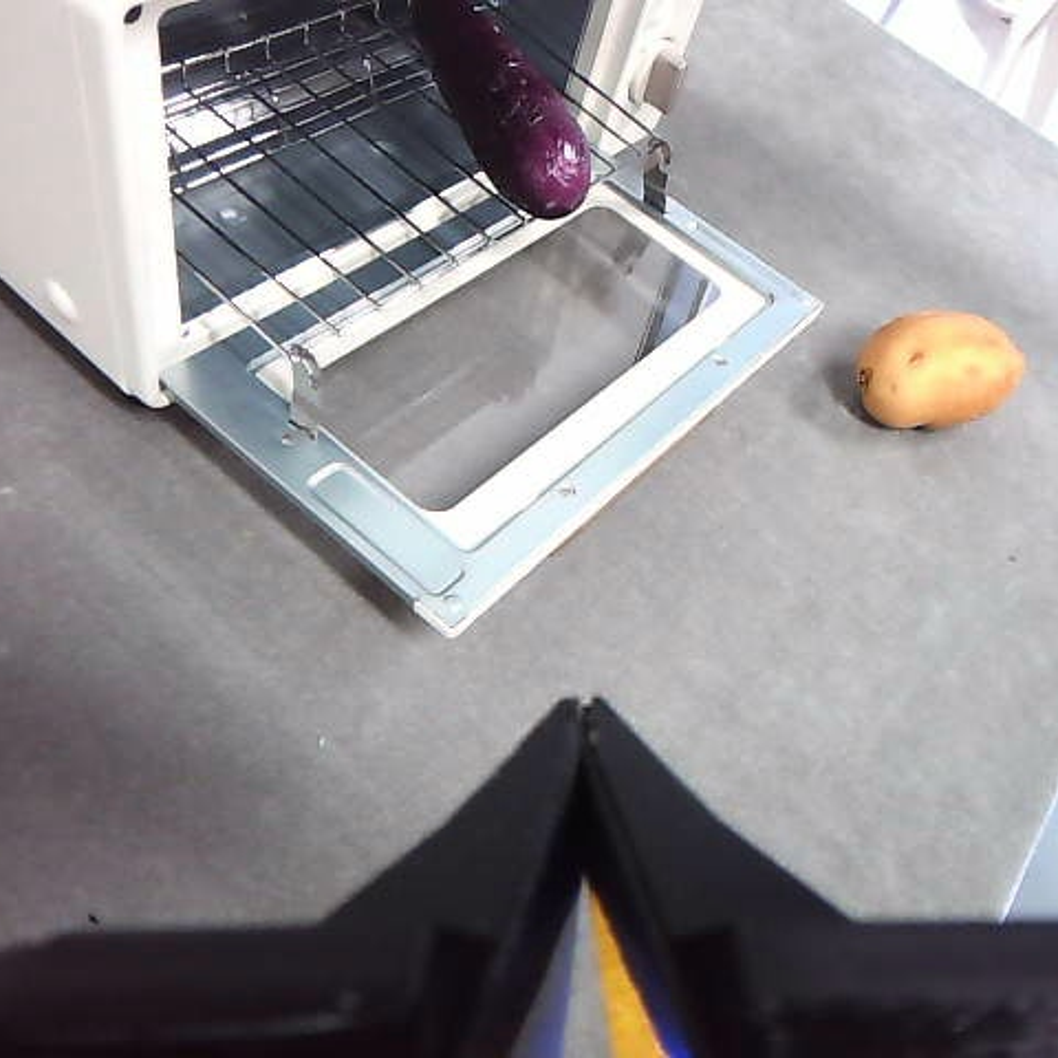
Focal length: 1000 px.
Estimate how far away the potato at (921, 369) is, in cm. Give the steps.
Physical span ≈ 8.9 cm
Edges: (858, 369), (1023, 369)
Apparent span = 1023 - 858 = 165 px
Distance from the camera = focal length · physical span / apparent span = 1000 · 8.9 / 165 = 53.9 cm
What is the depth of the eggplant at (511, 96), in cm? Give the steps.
Physical span ≈ 4.2 cm
Edges: (460, 124), (545, 78)
Apparent span = √((545 - 460)² + (124 - 78)²) = 97 px
Distance from the camera = focal length · physical span / apparent span = 1000 · 4.2 / 97 = 43.3 cm
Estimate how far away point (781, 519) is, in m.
0.50
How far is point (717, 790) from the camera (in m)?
0.41
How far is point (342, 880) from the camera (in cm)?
35.5
